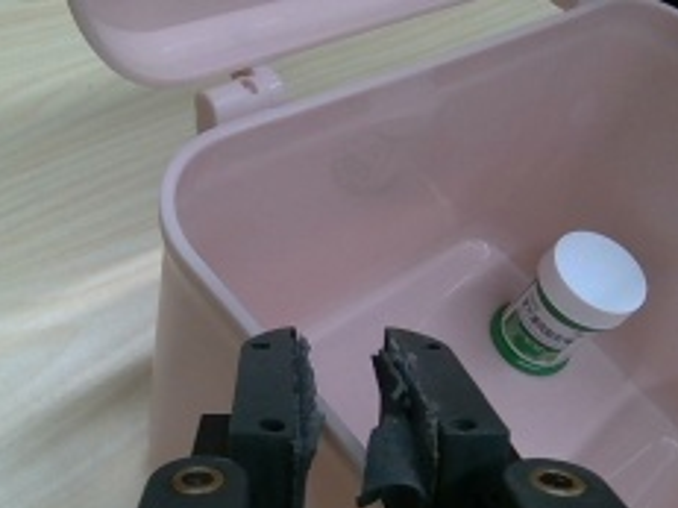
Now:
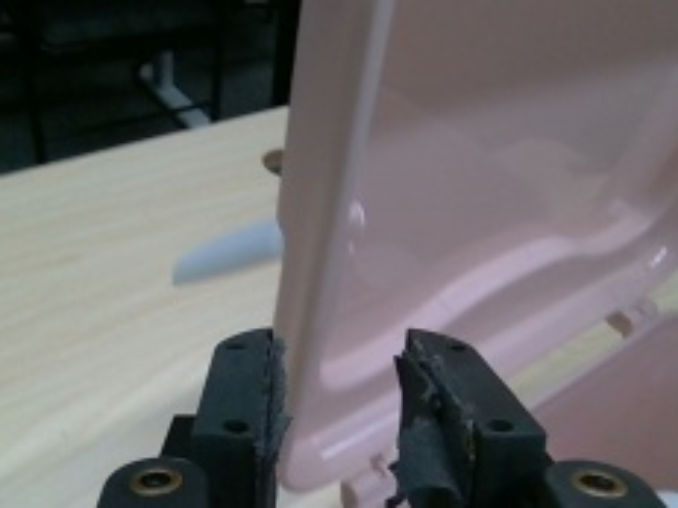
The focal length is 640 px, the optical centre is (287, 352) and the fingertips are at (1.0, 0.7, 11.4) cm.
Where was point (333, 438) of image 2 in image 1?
[172, 38]
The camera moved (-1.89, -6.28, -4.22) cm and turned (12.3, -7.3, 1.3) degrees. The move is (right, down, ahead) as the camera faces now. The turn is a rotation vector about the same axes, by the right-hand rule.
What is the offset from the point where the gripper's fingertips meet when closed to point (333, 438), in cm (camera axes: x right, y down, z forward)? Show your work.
Match in image 1: (172, 38)
Lens distortion: small
Without the rotation = (172, 38) rotated by (-12.3, 7.3, -1.3) degrees = (255, 199)
Shift in y = 199 - 438 = -239 px
Pixels from centre = 199 - 352 = -153 px
Depth = (focal length · move down - pixels from centre · move ahead) / shift = (640 · (-6.28) - (-153) · (-4.22)) / (-239) = (-4019.2 - 645.66) / (-239) = -4664.86 / (-239) = 19.5 cm
Right of the camera = (x - centre x) · depth / focal length = (333 - 287) · 19.5 / 640 = 1.4 cm
Down from the camera = (y - centre y) · depth / focal length = (438 - 352) · 19.5 / 640 = 2.6 cm
Offset = (right, down, depth) - fingertips = (1.4, 2.6, 19.5) - (1.0, 0.7, 11.4) = (0.4, 1.9, 8.1) cm
Between the fingers? no
